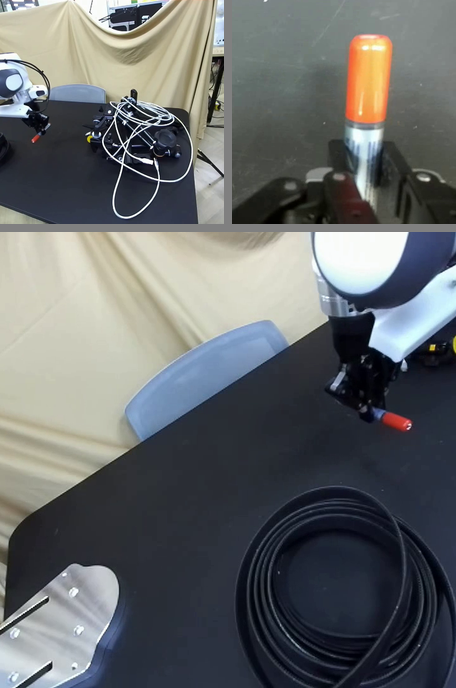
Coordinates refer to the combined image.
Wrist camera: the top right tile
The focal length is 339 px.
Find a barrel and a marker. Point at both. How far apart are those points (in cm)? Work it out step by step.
Barrel: at (364, 145), depth ≈ 15.6 cm
Marker: at (368, 110), depth ≈ 15.0 cm
Difference across the image ≈ 1.6 cm
Depth difference = 15.6 - 15.0 = 0.6 cm
Total distance = √(difference across the image² + depth difference²) = √(1.6² + 0.6²) = 1.7 cm
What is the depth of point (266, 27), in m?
0.20
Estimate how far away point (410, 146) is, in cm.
23.2
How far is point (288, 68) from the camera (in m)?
0.21
